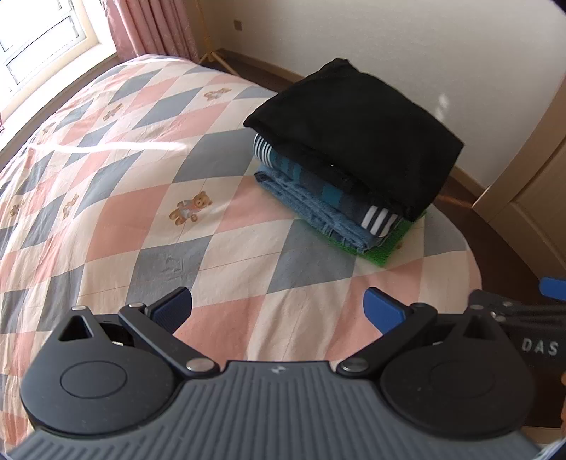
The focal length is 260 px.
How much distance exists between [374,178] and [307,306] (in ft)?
0.677

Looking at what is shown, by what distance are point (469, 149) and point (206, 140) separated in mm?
1224

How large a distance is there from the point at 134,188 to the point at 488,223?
4.918 feet

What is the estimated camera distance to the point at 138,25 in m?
1.078

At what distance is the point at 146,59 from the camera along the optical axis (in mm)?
836

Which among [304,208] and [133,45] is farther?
[133,45]

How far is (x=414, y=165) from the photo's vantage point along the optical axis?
29.6cm

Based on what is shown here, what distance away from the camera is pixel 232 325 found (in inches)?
14.64

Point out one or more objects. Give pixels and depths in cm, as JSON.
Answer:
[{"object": "quilt", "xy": [124, 212], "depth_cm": 44.2}]

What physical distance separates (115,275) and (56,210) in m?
0.333

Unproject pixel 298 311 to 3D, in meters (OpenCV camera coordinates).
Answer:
(0.027, 0.123, 0.375)

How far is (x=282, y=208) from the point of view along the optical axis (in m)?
0.461

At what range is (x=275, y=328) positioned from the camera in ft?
1.206

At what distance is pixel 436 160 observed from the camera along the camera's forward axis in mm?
301

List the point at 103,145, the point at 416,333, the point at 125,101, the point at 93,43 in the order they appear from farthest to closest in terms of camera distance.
the point at 93,43, the point at 125,101, the point at 103,145, the point at 416,333

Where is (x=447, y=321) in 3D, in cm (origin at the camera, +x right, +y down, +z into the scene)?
(6.3, 3.6, 8.0)

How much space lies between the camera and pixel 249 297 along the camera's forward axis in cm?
39.0

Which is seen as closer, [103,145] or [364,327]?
[364,327]
